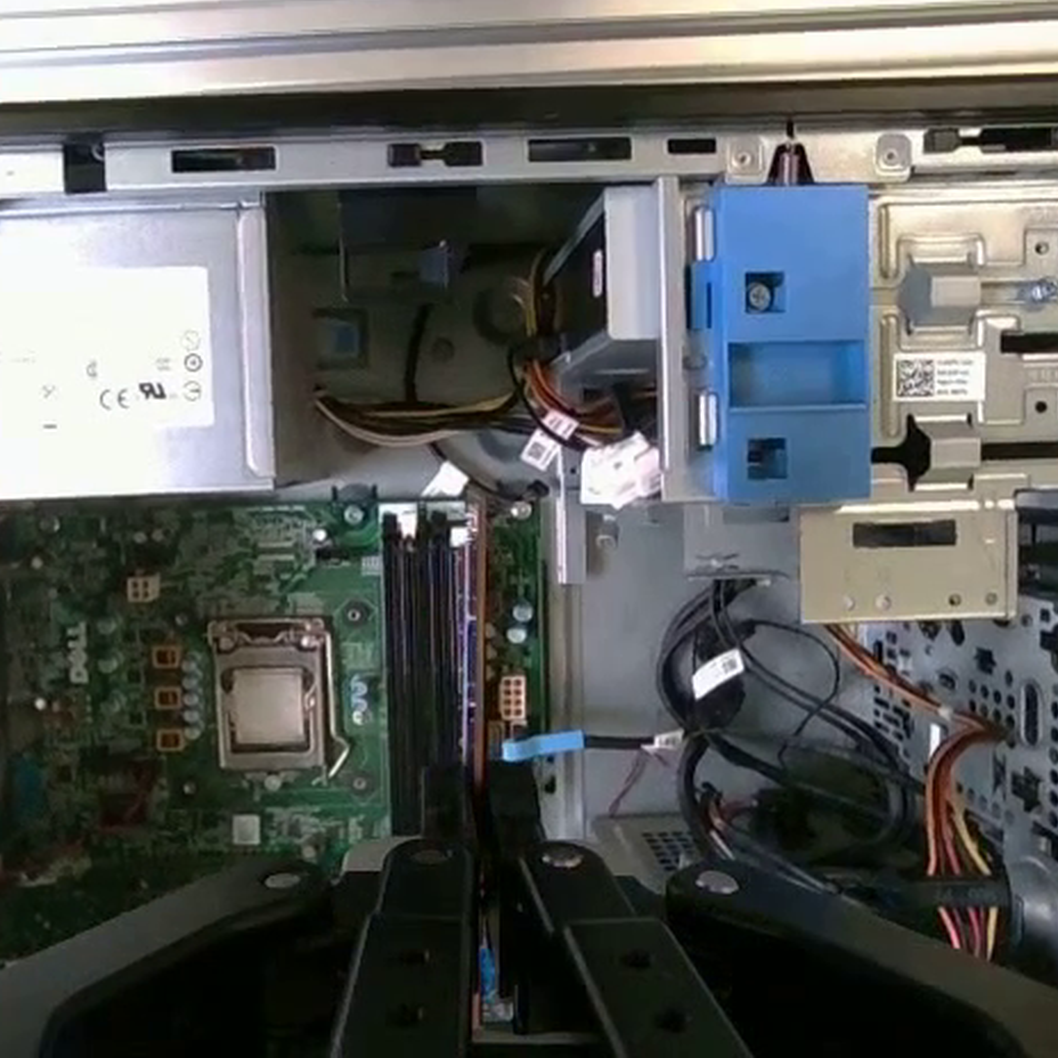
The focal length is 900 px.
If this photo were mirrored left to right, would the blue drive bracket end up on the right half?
No.
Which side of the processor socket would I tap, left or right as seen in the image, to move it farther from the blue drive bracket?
Right.
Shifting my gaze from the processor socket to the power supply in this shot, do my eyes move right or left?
Left.
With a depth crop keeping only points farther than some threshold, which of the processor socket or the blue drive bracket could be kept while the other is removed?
The processor socket.
